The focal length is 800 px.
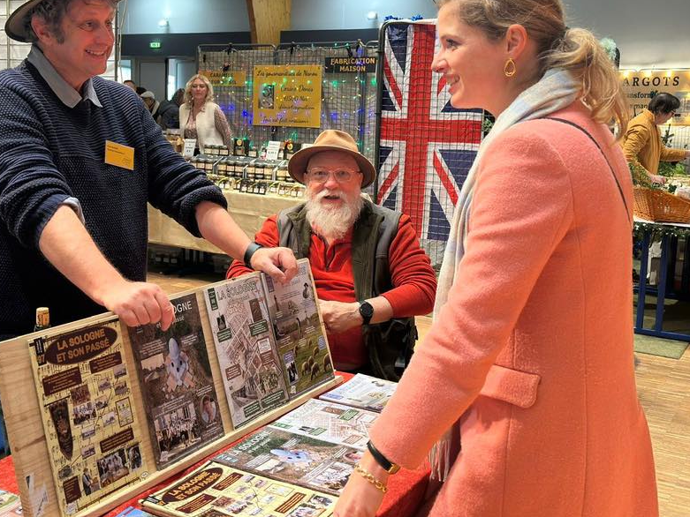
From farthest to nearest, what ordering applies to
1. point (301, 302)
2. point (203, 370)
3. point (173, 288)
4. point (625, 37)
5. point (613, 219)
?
point (625, 37) > point (173, 288) > point (301, 302) > point (203, 370) > point (613, 219)

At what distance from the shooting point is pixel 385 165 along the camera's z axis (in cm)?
527

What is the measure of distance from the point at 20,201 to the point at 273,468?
68 centimetres

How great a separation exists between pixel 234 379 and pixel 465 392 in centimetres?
57

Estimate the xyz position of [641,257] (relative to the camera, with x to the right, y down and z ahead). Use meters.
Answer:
(2.07, -0.03, 5.95)

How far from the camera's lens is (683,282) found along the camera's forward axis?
7113mm

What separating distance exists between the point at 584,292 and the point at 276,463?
65 cm

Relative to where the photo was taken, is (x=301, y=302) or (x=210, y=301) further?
(x=301, y=302)

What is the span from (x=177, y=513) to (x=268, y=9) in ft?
39.1

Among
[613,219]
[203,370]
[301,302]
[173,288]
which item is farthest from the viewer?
[173,288]

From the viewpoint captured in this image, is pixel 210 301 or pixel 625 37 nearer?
pixel 210 301

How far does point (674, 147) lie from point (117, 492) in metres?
9.12

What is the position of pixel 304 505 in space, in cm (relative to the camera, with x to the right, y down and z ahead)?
(-7, 42, 140)

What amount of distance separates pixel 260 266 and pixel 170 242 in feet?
16.2

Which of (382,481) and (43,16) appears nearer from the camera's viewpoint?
(382,481)

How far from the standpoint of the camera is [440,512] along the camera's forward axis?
1.38 meters

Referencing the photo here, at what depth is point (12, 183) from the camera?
1.40 m

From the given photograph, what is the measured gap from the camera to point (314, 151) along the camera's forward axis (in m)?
2.85

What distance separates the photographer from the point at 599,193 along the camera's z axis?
1.24m

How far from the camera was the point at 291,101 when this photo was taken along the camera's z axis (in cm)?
919

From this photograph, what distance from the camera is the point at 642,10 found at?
9.23m

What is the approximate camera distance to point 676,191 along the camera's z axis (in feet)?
19.6

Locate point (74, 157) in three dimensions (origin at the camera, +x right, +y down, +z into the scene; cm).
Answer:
(-56, -21, 161)
